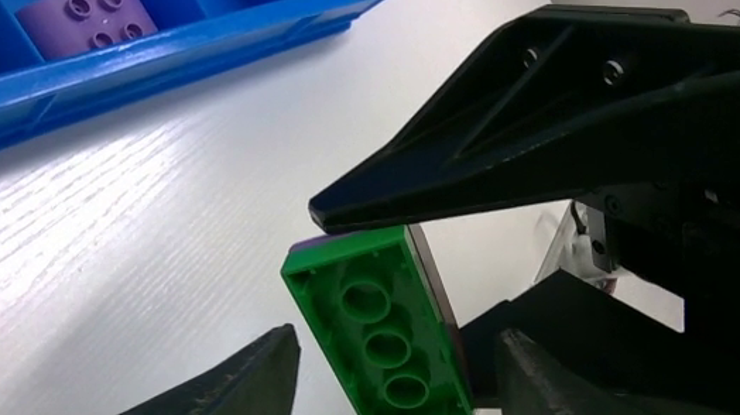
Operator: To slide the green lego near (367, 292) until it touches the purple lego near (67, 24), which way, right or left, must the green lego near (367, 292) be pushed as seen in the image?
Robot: left
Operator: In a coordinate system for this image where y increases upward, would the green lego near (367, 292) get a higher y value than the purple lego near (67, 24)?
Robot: no
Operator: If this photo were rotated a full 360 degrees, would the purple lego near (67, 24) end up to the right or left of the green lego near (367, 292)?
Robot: left
